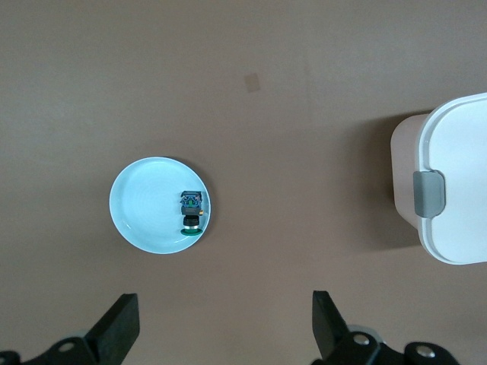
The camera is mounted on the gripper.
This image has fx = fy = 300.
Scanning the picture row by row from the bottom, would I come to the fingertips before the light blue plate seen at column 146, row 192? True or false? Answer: true
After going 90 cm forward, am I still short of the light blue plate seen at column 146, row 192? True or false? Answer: false
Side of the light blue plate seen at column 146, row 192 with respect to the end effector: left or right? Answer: left
